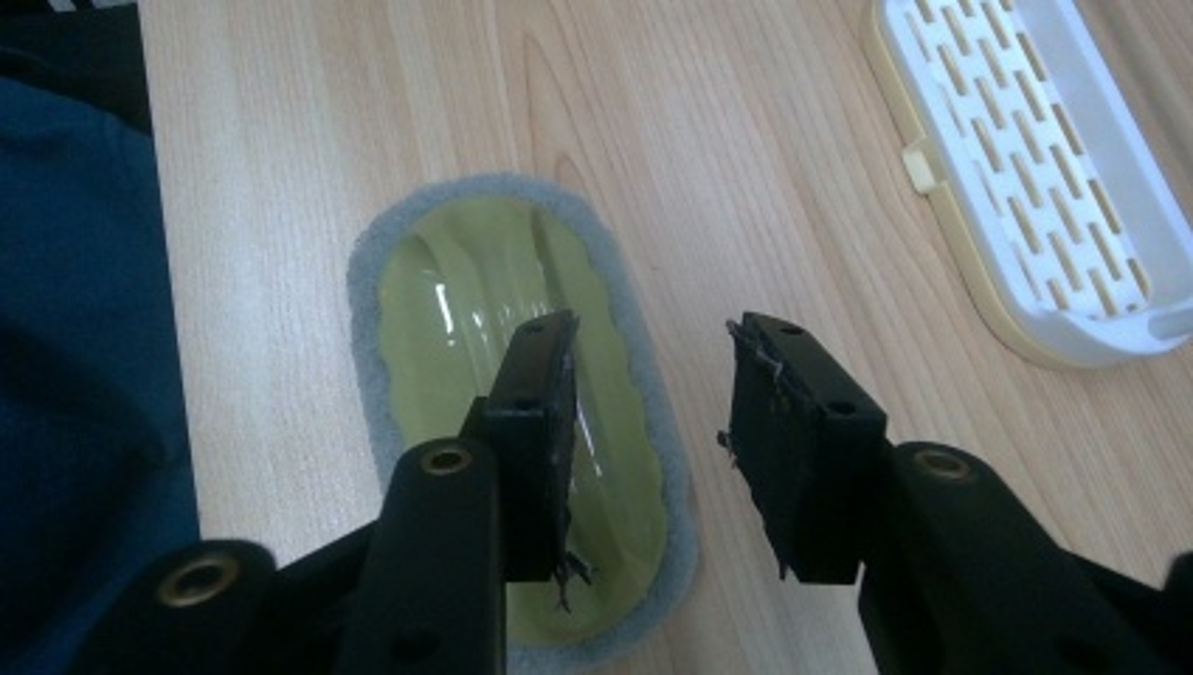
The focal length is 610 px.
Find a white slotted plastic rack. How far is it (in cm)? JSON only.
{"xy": [1034, 170], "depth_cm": 21.8}
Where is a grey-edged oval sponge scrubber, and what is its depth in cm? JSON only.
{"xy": [490, 251], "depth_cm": 15.8}
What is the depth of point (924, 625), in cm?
6.2
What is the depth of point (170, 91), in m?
0.196
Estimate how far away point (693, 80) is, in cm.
22.3
